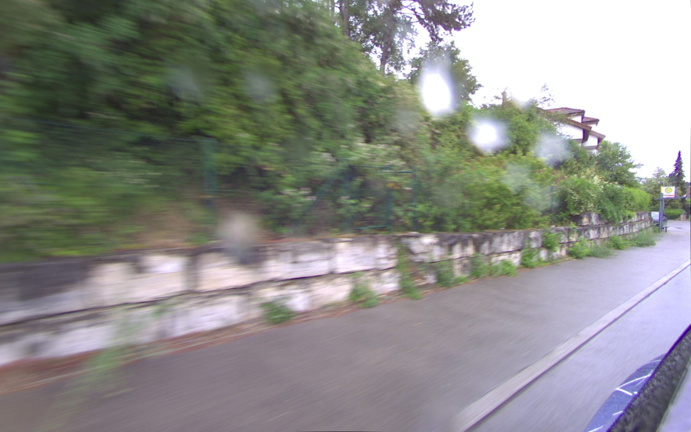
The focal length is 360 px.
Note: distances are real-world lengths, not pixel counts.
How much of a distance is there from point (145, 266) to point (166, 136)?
8.78 ft

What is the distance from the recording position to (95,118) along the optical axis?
4648mm

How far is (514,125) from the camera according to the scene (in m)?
19.7

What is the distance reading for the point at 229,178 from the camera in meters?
5.99

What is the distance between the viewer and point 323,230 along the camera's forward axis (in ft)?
19.4

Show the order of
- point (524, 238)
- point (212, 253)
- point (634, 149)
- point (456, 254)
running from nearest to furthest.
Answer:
point (212, 253) → point (456, 254) → point (524, 238) → point (634, 149)

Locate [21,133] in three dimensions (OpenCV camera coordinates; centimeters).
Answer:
(-379, -89, 424)

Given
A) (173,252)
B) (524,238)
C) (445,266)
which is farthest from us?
(524,238)

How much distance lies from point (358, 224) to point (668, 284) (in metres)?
6.82

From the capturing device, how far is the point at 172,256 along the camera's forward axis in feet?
12.4

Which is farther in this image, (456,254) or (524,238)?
(524,238)

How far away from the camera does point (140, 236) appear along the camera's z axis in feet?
13.8

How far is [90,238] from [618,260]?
1332cm

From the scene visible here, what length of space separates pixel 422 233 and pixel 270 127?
3.34 m

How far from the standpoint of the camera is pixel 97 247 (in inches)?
153

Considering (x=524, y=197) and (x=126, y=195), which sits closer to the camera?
(x=126, y=195)

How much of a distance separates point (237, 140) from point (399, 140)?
17.8 feet

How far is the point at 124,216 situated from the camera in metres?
4.28

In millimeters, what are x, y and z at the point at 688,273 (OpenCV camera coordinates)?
(8892, 1512, 9140)

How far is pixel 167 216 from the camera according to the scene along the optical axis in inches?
182

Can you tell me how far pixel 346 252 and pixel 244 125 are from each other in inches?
97.1

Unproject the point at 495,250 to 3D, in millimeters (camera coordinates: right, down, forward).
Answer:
(3622, 865, 8362)

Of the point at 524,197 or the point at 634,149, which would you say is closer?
the point at 524,197
